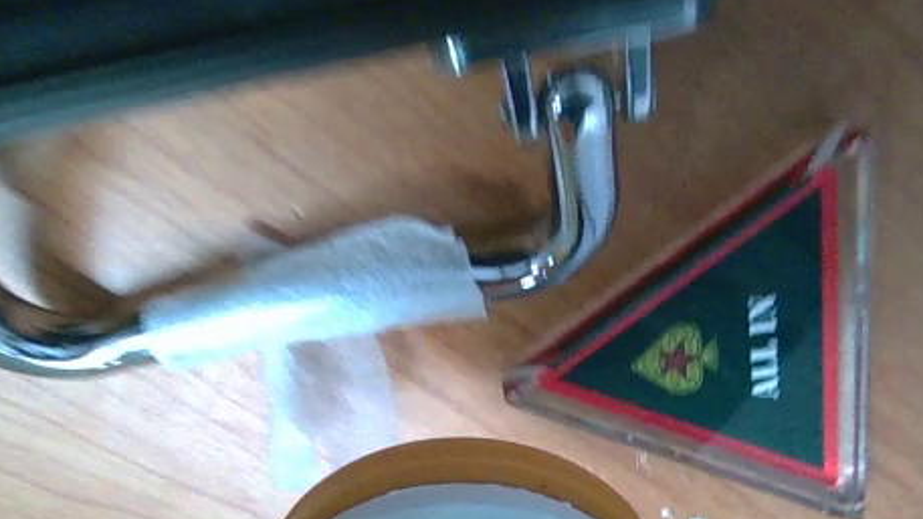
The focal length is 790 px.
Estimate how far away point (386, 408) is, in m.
0.139
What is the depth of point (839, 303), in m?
0.131
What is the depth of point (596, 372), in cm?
13.5
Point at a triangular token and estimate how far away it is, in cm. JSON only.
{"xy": [722, 362], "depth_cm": 13.4}
